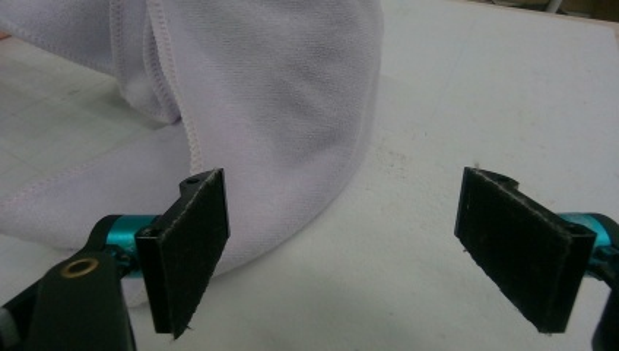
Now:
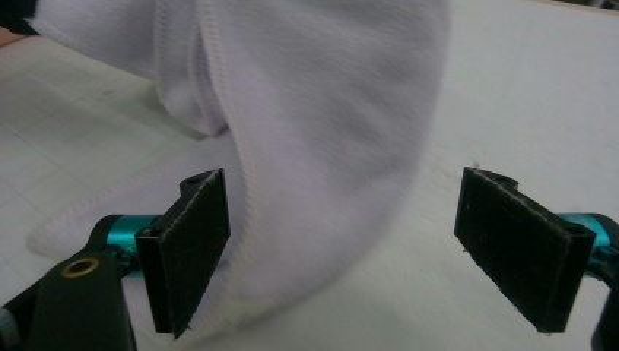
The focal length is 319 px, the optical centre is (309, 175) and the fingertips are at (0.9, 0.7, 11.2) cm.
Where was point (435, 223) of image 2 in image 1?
[394, 202]
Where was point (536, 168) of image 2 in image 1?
[471, 145]
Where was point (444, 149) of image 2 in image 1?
[389, 132]
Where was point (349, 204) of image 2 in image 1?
[294, 175]
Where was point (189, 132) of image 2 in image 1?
[147, 123]
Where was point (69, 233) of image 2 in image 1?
[27, 208]
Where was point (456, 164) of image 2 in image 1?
[400, 144]
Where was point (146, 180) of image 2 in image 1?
[106, 164]
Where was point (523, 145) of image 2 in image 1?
[461, 126]
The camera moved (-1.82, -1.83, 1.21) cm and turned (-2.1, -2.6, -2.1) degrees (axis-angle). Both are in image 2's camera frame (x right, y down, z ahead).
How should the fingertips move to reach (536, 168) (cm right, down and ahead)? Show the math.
Same point in image 1: (471, 145)
Lens distortion: small
With the camera's turn undone = (471, 145) rotated by (2.1, 2.6, 2.1) degrees = (492, 139)
Parallax in x = 492 - 536 = -44 px
Pixels from centre = 492 - 309 = 183 px
Depth = (focal length · move right - pixels from centre · move ahead) / parallax = (319 · (-1.82) - 183 · 1.21) / (-44) = (-580.58 - 221.43) / (-44) = -802.01 / (-44) = 18.2 cm
Right of the camera = (x - centre x) · depth / focal length = (536 - 309) · 18.2 / 319 = 13.0 cm
Down from the camera = (y - centre y) · depth / focal length = (168 - 175) · 18.2 / 319 = -0.4 cm
From the fingertips = (right, down, depth) - fingertips = (13.0, -0.4, 18.2) - (0.9, 0.7, 11.2) = (12.1, -1.1, 7.0) cm
Between the fingers? no
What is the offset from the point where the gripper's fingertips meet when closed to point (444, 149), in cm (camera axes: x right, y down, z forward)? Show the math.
Same point in image 1: (389, 132)
Lens distortion: small
With the camera's turn undone = (389, 132) rotated by (2.1, 2.6, 2.1) degrees = (407, 123)
Parallax in x = 407 - 444 = -37 px
Pixels from centre = 407 - 309 = 98 px
Depth = (focal length · move right - pixels from centre · move ahead) / parallax = (319 · (-1.82) - 98 · 1.21) / (-37) = (-580.58 - 118.58) / (-37) = -699.16 / (-37) = 18.9 cm
Right of the camera = (x - centre x) · depth / focal length = (444 - 309) · 18.9 / 319 = 8.0 cm
Down from the camera = (y - centre y) · depth / focal length = (149 - 175) · 18.9 / 319 = -1.5 cm
From the fingertips = (right, down, depth) - fingertips = (8.0, -1.5, 18.9) - (0.9, 0.7, 11.2) = (7.1, -2.2, 7.7) cm
Between the fingers? no
